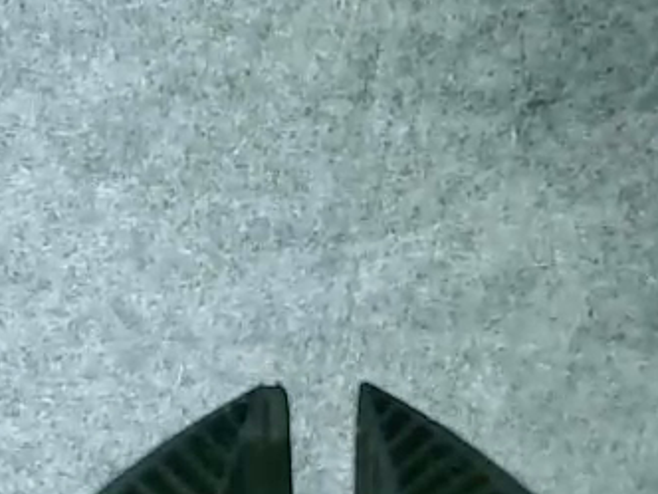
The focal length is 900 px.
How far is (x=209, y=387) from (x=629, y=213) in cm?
10.3

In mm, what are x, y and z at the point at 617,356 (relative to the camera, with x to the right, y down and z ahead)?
(67, 25, 211)

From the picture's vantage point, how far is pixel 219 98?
0.196 metres

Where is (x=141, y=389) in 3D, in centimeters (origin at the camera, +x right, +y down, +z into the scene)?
(-4.2, 3.2, 20.4)

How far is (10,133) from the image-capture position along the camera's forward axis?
0.195 meters

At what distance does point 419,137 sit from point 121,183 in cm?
6.6

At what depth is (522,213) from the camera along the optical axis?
20.5cm

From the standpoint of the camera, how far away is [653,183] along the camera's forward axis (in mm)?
201

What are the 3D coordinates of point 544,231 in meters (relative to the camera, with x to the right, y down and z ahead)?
(0.049, -0.004, 0.206)

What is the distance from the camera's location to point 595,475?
0.216 m

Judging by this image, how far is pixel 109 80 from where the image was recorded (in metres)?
0.193

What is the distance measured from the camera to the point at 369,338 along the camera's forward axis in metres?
0.208

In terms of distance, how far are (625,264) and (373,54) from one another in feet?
0.245

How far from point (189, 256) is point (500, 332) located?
0.074m

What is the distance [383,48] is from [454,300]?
59 mm

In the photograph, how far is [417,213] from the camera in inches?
8.05

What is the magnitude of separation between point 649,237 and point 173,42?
4.47 inches

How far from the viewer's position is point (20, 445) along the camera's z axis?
0.676 ft
